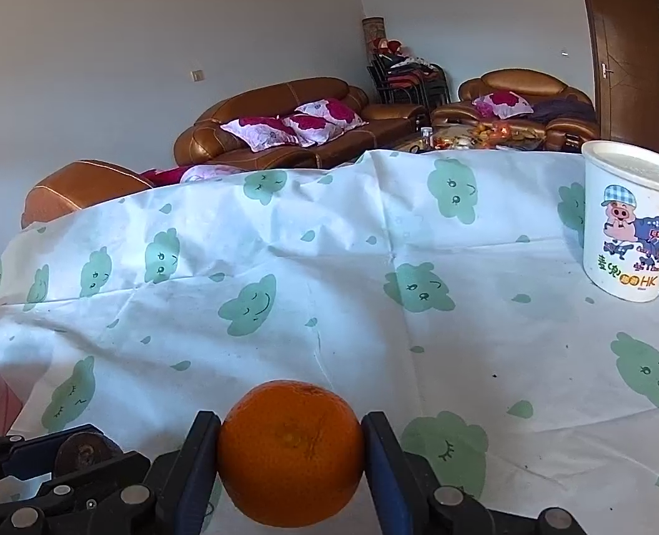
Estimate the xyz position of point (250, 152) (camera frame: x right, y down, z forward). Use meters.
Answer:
(-0.480, -0.733, 2.306)

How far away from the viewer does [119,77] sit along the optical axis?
2108 millimetres

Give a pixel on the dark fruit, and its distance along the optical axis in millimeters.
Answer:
(83, 451), 133 millimeters

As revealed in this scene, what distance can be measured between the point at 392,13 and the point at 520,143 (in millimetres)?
2996

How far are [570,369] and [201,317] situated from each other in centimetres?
25.3

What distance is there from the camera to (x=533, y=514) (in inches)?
4.50

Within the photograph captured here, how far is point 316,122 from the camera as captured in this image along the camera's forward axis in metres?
2.728

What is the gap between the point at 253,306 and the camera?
28.0cm

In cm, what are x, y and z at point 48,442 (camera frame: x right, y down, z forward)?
(-13.2, 7.9, 13.0)

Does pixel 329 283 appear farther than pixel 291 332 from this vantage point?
Yes

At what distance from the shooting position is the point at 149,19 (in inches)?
84.72

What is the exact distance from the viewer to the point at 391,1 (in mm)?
3681

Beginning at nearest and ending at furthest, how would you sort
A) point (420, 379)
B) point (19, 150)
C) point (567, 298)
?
point (420, 379) < point (567, 298) < point (19, 150)

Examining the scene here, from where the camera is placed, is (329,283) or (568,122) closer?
(329,283)

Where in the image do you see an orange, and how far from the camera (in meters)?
[292, 451], 0.093 meters

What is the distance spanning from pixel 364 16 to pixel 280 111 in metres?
2.332

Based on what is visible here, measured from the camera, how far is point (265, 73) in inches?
120.46

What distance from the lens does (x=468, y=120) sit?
9.911ft

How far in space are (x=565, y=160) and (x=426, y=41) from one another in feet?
14.116
